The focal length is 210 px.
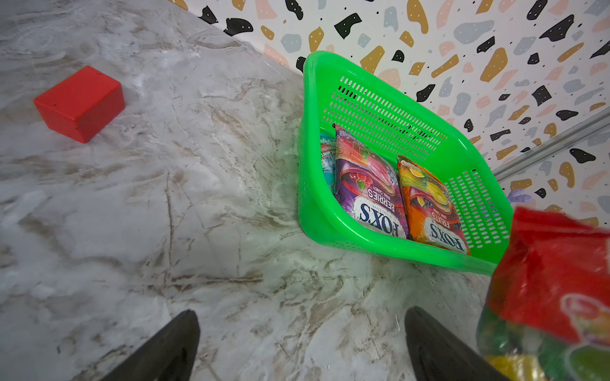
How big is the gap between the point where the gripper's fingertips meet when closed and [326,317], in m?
0.141

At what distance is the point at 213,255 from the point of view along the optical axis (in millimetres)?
196

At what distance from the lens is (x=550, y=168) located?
569 mm

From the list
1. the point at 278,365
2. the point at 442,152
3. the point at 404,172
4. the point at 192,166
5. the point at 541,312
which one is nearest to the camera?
the point at 541,312

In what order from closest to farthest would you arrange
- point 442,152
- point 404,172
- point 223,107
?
point 223,107
point 404,172
point 442,152

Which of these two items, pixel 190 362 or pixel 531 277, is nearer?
pixel 190 362

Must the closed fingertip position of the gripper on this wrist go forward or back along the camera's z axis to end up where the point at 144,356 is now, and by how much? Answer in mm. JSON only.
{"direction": "back", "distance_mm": 28}

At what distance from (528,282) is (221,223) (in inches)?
9.79

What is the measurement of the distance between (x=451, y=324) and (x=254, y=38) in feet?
1.765

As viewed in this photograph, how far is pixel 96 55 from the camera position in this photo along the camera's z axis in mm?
234

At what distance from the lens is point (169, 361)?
0.243 feet

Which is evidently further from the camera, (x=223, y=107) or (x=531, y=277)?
(x=223, y=107)

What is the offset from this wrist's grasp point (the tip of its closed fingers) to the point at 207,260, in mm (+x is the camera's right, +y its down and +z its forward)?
(-84, 2, 97)

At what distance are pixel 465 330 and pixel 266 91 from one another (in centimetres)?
44.5

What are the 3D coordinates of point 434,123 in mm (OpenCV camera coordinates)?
(234, -123, 376)

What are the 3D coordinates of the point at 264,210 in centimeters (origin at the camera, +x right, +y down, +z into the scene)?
(-4.2, 1.3, 24.2)

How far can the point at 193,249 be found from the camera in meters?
0.192

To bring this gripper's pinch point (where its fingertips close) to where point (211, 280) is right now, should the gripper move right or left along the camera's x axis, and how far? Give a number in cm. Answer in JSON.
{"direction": "left", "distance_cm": 7.8}

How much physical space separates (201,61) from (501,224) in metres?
0.501

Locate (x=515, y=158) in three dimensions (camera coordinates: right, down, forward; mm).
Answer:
(641, -112, 639)

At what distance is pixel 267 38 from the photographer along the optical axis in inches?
15.49

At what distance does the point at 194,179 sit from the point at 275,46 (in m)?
0.316

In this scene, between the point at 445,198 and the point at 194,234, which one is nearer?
the point at 194,234

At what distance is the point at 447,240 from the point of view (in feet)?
0.976

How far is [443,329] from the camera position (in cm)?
7.8

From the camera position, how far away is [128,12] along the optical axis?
0.282 m

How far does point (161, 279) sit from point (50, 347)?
64mm
